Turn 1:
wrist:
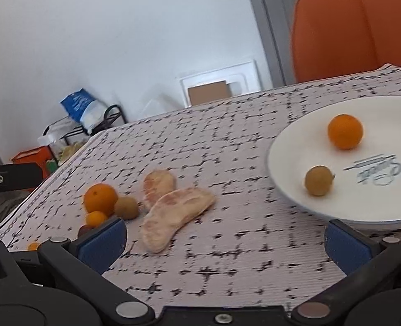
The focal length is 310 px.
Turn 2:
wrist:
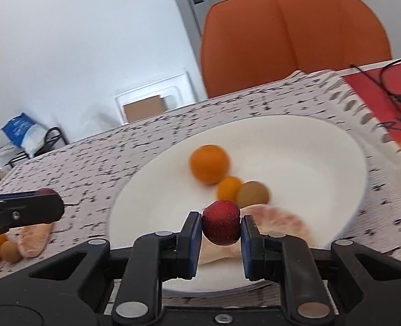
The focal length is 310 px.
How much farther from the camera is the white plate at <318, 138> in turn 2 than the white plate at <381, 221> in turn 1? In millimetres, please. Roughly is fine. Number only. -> 85
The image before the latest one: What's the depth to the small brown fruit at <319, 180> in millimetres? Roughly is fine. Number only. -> 248
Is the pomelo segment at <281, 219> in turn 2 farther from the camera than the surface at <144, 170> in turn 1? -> no
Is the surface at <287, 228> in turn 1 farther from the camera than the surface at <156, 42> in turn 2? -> no
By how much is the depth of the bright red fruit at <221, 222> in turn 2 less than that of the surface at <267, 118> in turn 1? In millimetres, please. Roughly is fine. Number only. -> 313
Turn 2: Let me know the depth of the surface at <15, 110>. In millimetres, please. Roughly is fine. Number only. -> 1903
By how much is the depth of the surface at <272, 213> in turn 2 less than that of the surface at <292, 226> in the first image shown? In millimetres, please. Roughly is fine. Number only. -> 41
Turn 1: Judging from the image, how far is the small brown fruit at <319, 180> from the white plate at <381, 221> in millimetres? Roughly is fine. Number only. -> 84
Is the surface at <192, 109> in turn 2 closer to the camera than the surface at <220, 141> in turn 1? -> no
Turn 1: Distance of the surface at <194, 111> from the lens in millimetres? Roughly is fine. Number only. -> 576
